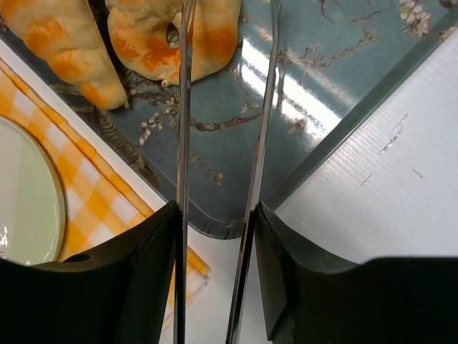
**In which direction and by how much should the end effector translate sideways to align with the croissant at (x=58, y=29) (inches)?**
4.7 left

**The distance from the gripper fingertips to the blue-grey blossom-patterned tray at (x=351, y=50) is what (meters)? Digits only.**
0.167

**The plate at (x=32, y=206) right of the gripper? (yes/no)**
no

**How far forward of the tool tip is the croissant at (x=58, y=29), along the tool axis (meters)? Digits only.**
0.131

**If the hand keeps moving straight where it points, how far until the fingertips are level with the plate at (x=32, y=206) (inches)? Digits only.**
3.1

